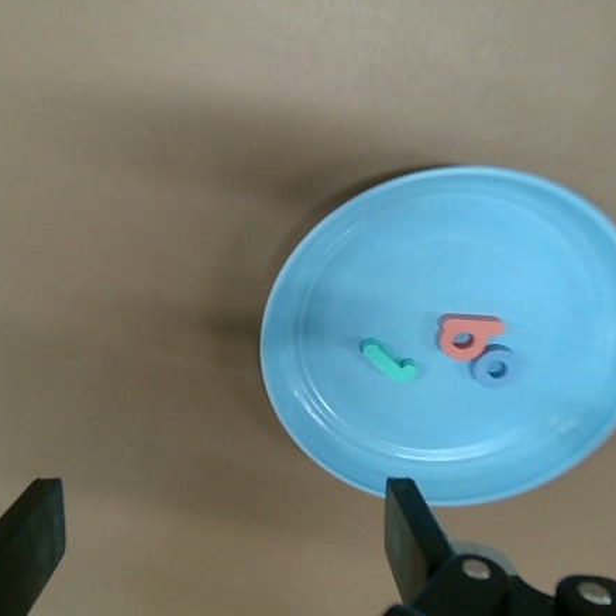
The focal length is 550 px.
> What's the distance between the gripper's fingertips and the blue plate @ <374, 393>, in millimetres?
162 millimetres
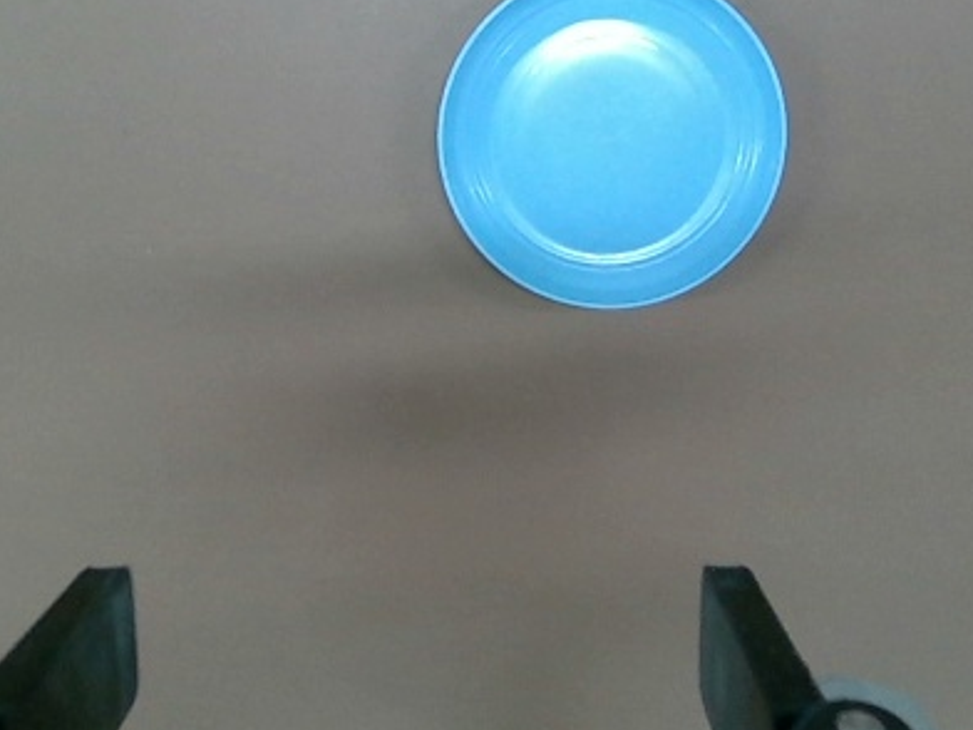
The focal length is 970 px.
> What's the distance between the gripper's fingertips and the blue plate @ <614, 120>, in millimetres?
424 millimetres
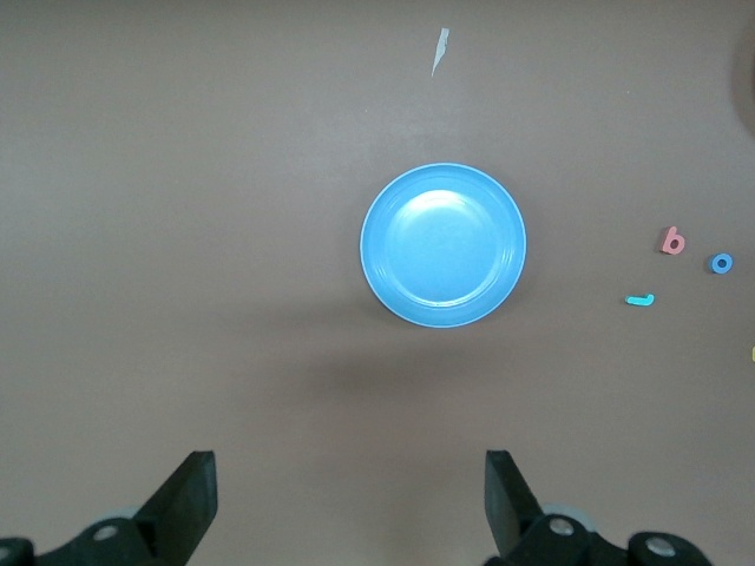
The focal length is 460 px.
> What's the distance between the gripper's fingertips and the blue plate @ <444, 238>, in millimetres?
424 millimetres
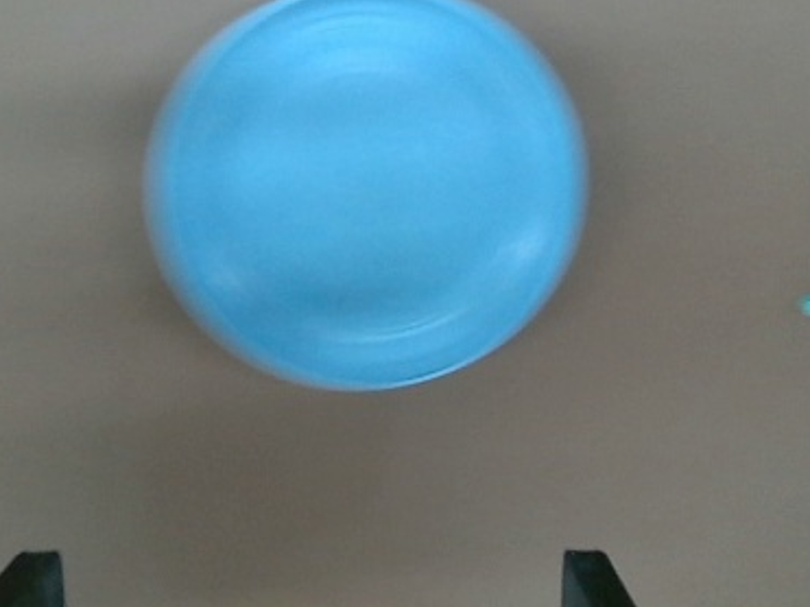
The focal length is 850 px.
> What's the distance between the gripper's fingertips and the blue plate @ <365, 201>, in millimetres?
264 millimetres
